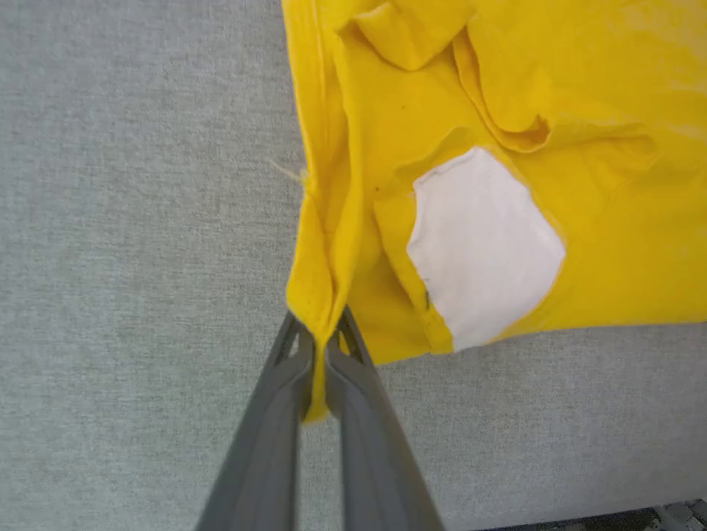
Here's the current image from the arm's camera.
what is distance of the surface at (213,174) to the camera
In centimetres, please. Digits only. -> 13.3
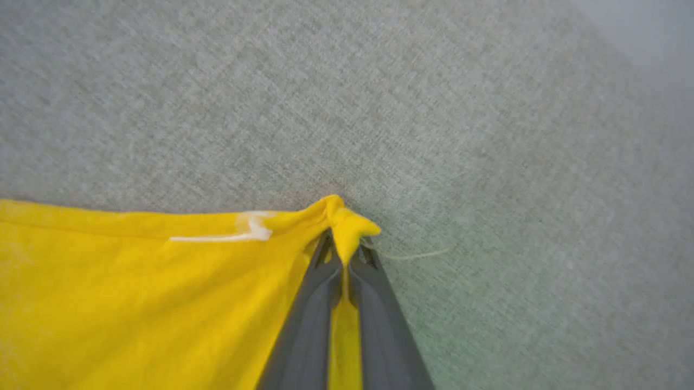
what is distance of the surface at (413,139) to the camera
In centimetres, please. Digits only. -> 9.6
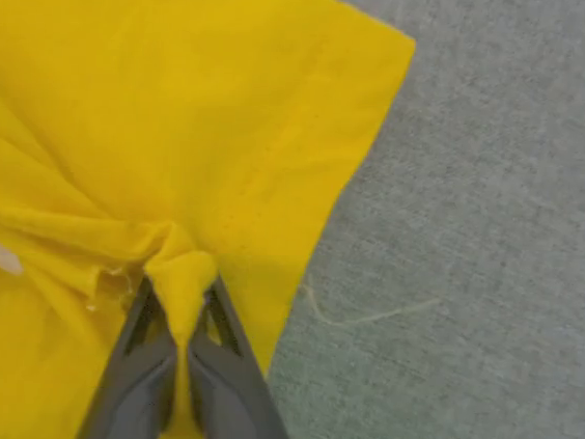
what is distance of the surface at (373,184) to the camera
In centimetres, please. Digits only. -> 12.1
